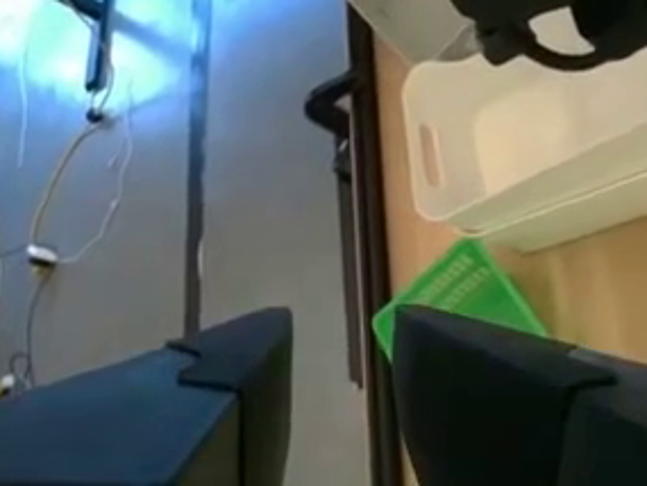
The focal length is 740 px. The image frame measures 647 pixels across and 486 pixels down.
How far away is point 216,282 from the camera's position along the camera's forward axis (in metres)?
2.252

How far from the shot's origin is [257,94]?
7.802 feet

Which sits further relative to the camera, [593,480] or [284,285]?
[284,285]

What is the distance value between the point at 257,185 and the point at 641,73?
1.765 m

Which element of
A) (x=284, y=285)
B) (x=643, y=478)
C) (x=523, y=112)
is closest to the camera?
(x=643, y=478)

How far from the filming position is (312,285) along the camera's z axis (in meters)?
1.972

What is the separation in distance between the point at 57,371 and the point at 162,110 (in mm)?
1066

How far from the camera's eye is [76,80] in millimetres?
3284

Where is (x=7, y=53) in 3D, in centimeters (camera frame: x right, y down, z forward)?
(-173.9, -104.5, 389.4)

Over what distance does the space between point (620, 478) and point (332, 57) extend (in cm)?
219.0

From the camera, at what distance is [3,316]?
3.120 m

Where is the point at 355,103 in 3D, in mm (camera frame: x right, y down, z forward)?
(31, -143, 748)

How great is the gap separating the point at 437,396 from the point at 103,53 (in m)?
3.343

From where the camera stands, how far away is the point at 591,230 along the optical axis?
0.548 m

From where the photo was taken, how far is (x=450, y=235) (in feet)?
2.095

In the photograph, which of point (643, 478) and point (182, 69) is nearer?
point (643, 478)

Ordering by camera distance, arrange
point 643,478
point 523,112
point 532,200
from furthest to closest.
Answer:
1. point 523,112
2. point 532,200
3. point 643,478

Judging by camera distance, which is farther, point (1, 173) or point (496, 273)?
point (1, 173)

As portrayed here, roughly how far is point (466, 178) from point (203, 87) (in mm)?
2123

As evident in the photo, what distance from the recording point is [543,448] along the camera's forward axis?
0.219 feet

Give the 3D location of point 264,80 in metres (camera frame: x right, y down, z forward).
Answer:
(-0.196, -0.529, 2.369)

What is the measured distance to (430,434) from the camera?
8.6 cm

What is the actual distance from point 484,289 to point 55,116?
3.121 meters
